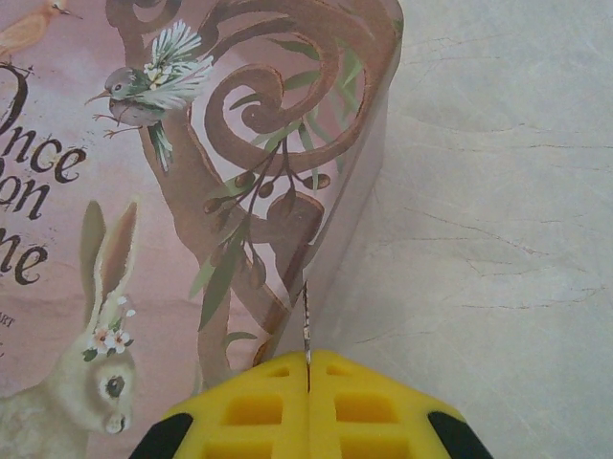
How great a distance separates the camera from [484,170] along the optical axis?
0.553ft

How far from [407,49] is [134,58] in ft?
0.454

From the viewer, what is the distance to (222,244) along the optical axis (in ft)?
0.297

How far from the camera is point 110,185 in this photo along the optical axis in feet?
0.320

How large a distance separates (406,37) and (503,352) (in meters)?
0.156

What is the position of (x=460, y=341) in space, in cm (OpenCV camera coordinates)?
(6.5, 4.6, 15.4)

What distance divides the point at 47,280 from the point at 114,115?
0.153 ft

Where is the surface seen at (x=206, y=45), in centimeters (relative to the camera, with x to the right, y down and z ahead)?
(-2.6, -5.1, 10.2)

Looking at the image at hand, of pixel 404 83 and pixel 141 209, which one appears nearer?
pixel 141 209

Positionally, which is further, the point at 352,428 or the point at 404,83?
the point at 404,83

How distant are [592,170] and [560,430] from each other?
107 mm

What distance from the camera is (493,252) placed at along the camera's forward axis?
16.0 centimetres

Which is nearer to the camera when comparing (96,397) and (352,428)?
(352,428)

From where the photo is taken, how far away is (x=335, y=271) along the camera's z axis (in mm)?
166

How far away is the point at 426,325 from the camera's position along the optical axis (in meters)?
0.157

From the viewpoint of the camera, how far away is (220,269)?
8.9 centimetres

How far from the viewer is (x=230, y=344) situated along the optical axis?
0.086 m
